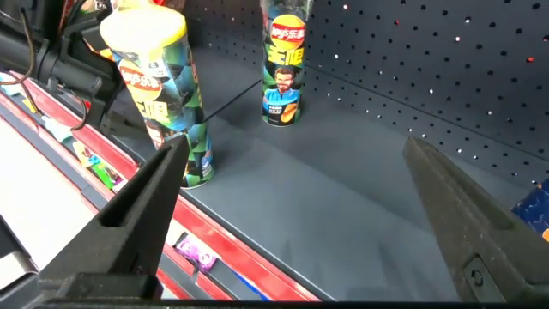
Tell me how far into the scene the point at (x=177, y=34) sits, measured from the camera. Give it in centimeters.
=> 22.4
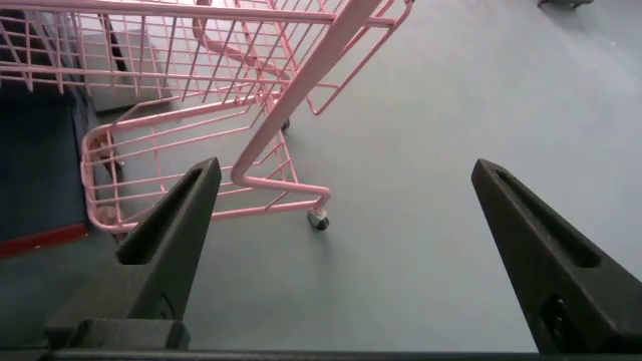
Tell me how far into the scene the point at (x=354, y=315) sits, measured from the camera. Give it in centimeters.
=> 99.8
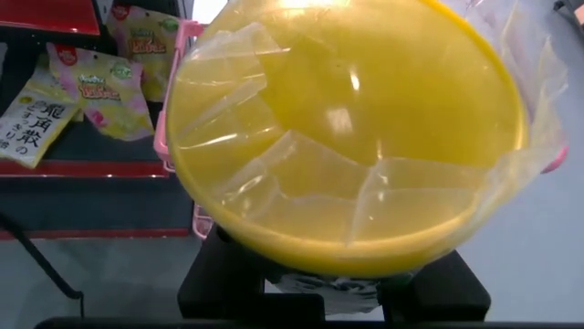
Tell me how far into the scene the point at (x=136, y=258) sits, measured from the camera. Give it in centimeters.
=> 103.6
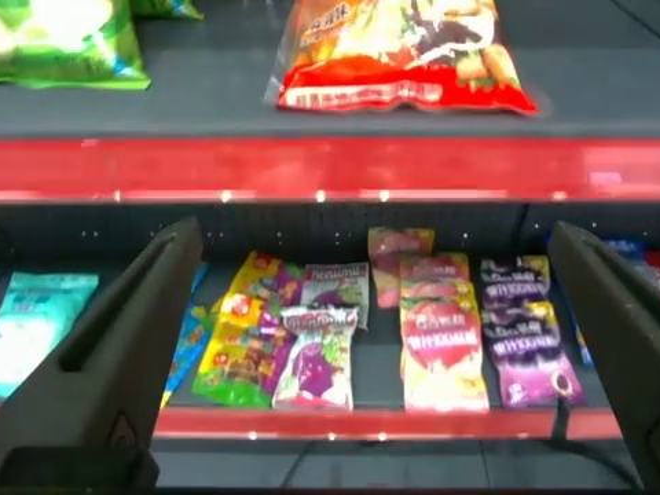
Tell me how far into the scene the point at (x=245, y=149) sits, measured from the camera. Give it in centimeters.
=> 29.3
